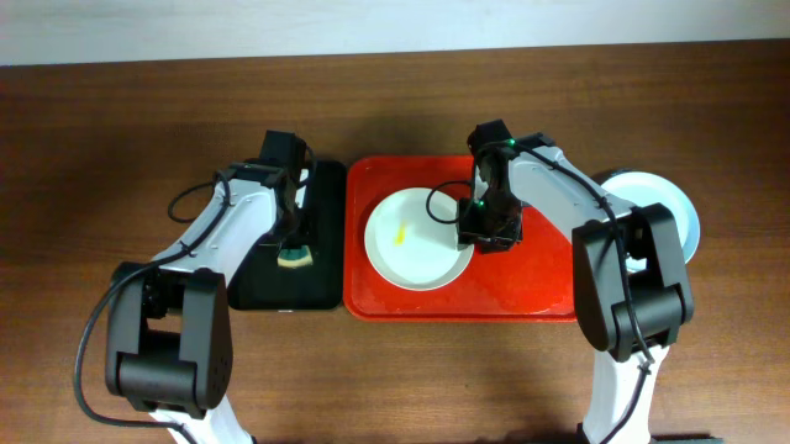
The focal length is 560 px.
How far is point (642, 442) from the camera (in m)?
0.659
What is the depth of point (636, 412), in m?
0.617
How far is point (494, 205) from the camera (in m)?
0.797
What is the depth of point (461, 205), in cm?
86.7
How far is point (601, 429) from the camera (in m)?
0.654
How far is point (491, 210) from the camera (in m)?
0.807
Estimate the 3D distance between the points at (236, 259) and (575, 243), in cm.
33.2
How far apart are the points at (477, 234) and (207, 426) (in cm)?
46.1
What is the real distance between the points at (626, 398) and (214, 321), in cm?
43.0
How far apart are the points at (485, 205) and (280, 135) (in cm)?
30.6
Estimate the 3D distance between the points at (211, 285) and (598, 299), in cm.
34.3
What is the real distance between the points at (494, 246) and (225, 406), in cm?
45.5
